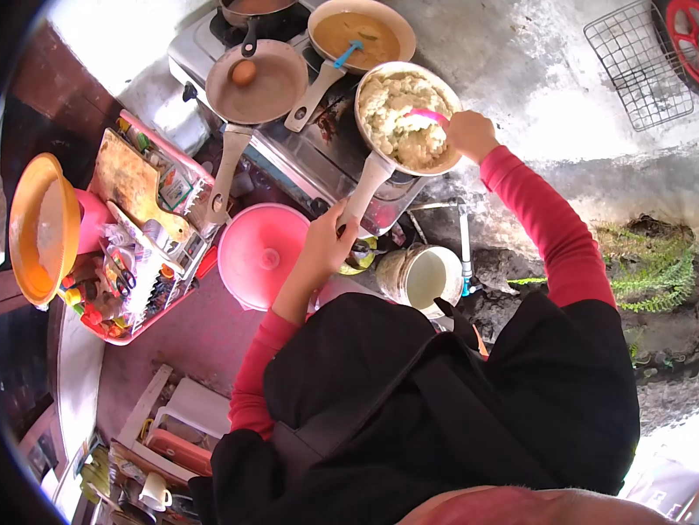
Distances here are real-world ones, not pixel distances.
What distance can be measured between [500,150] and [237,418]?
0.508m

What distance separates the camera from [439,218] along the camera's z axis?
1209mm

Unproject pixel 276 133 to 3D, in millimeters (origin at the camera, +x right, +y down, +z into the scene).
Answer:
(-167, -278, 531)

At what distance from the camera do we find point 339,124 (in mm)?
512

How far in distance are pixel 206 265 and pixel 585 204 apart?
1517 mm

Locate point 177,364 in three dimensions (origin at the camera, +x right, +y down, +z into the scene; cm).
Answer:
(-89.6, 52.1, 110.7)

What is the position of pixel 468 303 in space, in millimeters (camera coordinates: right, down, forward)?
(610, 217, 1291)

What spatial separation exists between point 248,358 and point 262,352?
0.026m

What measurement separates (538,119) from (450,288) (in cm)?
82.1

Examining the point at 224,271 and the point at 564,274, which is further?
the point at 224,271

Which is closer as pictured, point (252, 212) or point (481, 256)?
point (252, 212)

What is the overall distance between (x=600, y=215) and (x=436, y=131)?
610mm

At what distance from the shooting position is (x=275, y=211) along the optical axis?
0.810 m

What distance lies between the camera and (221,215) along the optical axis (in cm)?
38.5

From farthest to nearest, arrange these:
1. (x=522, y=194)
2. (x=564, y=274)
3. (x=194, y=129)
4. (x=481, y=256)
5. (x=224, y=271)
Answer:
(x=481, y=256) → (x=194, y=129) → (x=224, y=271) → (x=522, y=194) → (x=564, y=274)

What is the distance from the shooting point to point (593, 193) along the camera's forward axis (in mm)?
526

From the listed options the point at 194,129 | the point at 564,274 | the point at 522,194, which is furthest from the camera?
the point at 194,129

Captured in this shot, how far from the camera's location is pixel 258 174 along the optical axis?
1176 mm

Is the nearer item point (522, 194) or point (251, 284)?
point (522, 194)

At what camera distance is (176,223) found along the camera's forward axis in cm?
50.2

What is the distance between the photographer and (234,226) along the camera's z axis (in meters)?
0.790

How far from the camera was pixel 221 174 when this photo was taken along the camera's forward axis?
1.268ft

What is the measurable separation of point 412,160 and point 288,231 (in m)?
0.448
